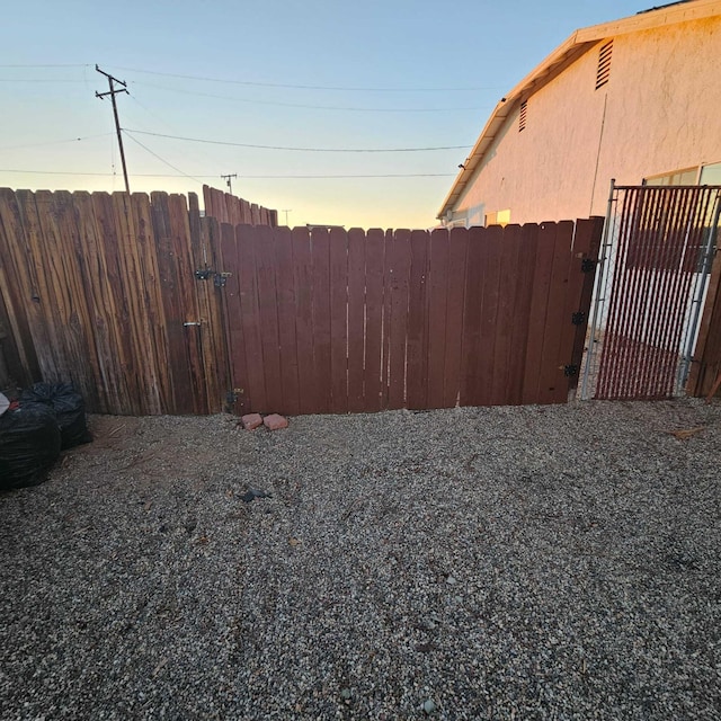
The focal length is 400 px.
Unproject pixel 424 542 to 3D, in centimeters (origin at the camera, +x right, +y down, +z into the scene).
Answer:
(37, 105, 230)

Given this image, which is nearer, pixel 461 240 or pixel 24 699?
pixel 24 699

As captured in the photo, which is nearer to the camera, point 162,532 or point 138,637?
point 138,637

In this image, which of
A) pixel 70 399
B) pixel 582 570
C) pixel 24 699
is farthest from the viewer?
pixel 70 399

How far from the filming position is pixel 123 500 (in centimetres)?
270

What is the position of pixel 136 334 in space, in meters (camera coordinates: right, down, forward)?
(-2.16, -0.26, 3.84)

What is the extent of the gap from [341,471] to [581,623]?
1.76m

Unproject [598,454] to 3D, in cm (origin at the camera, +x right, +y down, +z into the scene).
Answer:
(197, 78, 328)

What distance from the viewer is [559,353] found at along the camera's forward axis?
4.09 m

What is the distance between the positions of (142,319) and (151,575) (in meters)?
2.51

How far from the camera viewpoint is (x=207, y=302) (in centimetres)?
377

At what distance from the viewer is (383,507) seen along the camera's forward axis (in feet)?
8.63

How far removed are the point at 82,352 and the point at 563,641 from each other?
4.41 metres

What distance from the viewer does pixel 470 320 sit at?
12.9 ft

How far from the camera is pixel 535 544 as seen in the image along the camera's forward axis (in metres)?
2.28

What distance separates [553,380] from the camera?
4156 mm

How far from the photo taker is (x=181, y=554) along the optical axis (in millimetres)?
2221

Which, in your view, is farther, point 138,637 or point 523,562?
point 523,562

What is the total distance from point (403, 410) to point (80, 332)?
327 cm

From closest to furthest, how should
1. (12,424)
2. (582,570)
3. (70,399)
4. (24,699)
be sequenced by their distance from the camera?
1. (24,699)
2. (582,570)
3. (12,424)
4. (70,399)

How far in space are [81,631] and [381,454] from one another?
2148 millimetres

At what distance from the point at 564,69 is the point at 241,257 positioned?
9.33 metres

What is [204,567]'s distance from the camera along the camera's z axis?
2.13 metres
